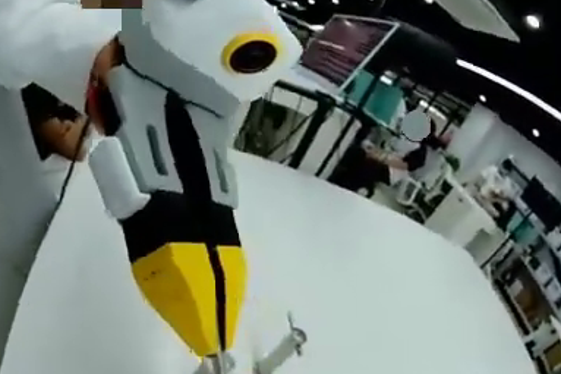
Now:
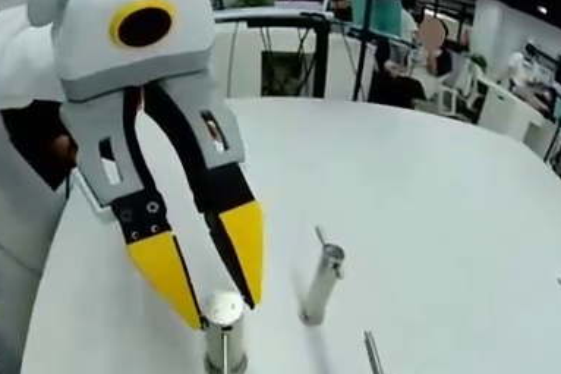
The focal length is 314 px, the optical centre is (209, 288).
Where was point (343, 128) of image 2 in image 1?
[314, 207]
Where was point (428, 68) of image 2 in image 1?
[403, 159]
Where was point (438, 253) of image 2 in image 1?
[368, 341]
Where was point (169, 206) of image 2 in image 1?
hidden
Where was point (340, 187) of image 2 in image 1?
[300, 265]
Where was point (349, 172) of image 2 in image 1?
[310, 253]
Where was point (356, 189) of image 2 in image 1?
[313, 271]
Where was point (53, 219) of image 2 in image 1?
[44, 219]
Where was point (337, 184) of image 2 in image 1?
[299, 262]
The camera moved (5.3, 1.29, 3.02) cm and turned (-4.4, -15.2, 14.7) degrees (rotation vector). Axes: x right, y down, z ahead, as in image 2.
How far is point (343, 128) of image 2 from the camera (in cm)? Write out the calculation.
Match in image 1: (314, 207)
Lens distortion: too large to triangulate
Depth ≈ 40.1 cm
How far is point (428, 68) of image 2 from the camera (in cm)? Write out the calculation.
Match in image 1: (403, 159)
Lens distortion: too large to triangulate
Depth ≈ 136.1 cm
